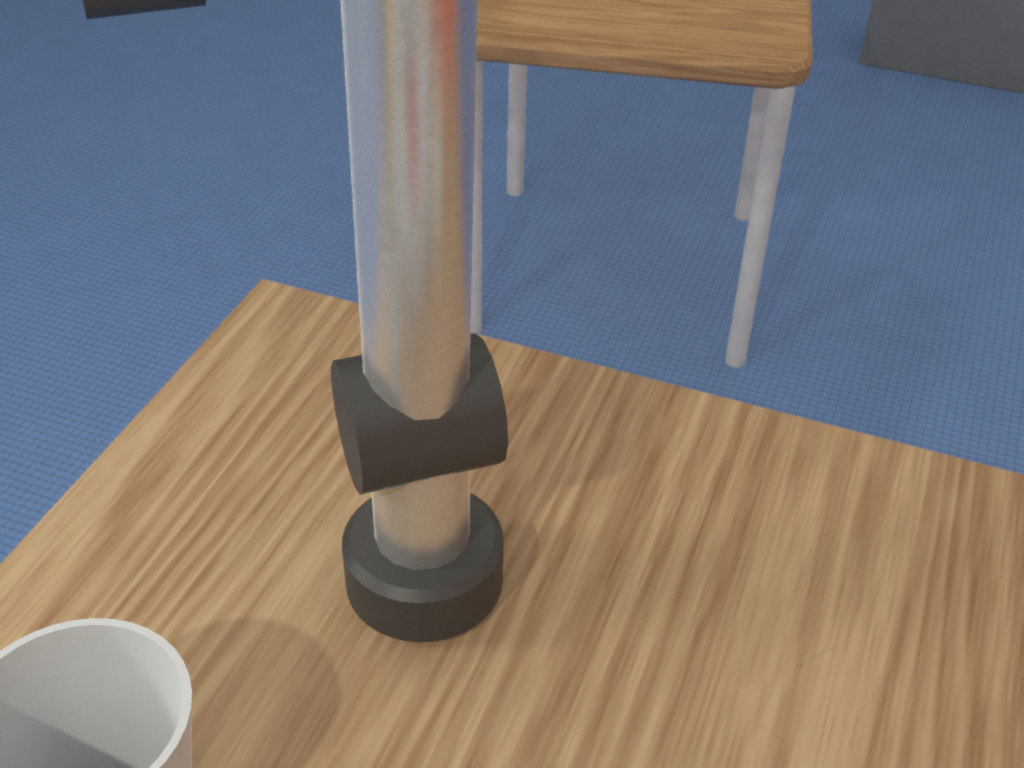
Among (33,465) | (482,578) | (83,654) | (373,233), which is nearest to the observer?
(373,233)

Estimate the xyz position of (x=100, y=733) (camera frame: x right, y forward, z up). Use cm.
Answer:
(-15.9, 48.7, -13.5)

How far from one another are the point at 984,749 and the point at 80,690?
1.197 ft

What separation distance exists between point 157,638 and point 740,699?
0.246 m

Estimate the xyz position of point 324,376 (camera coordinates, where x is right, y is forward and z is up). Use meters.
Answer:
(-0.104, 0.696, 0.004)

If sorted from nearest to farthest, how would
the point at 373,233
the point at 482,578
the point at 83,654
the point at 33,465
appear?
the point at 373,233
the point at 83,654
the point at 482,578
the point at 33,465

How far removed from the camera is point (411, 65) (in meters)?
0.380

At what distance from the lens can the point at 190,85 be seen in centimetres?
236.8

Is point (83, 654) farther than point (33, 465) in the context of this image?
No

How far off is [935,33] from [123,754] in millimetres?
2276

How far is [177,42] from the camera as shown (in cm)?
250.2

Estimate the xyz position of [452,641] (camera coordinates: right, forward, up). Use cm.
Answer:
(-2.7, 56.1, -11.5)

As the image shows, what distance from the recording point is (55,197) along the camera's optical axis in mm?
2068

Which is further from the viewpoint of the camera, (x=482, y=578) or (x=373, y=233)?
(x=482, y=578)

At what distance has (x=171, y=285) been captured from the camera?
1891 millimetres

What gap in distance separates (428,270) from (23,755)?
0.235 meters

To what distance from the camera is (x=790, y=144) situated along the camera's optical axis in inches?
88.34

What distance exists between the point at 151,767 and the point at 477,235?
1333mm

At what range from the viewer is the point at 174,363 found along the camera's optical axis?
175.4 centimetres

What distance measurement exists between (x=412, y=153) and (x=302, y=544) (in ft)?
0.854

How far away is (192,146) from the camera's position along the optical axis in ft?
7.216

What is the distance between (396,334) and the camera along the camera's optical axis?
0.457 meters
